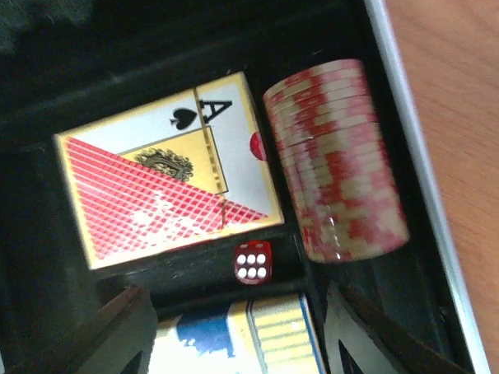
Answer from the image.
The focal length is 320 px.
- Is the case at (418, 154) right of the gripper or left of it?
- right
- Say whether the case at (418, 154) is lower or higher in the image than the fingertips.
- higher
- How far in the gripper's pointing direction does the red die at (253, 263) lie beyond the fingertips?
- about 39 mm
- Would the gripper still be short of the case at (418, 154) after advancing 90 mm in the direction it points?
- no
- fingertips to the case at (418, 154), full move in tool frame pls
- 64 mm to the right, 32 mm up, 40 mm forward
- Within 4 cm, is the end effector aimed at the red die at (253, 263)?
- yes
